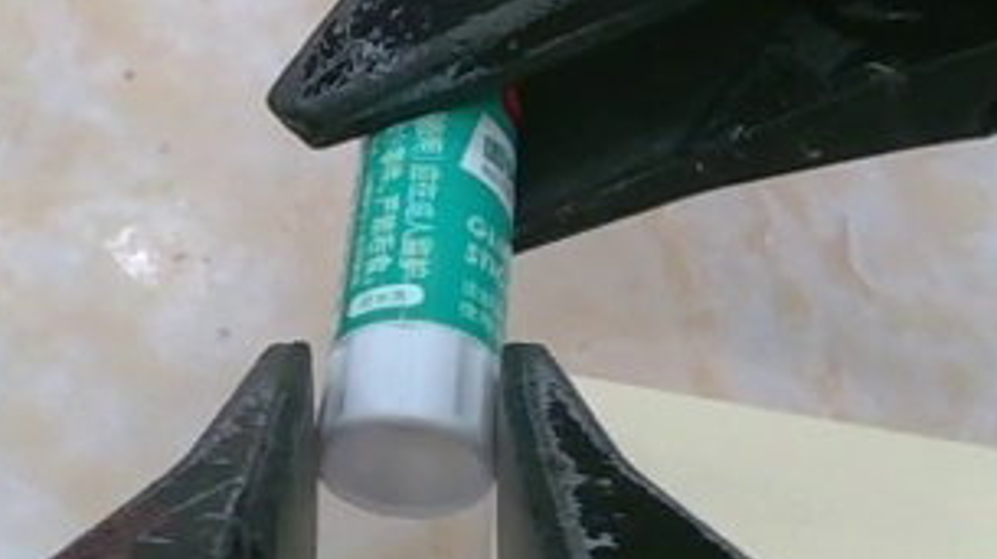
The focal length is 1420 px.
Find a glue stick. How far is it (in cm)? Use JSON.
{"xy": [426, 230], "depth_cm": 15.4}
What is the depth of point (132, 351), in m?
0.333
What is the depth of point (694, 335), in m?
0.387
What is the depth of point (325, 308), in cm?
35.5
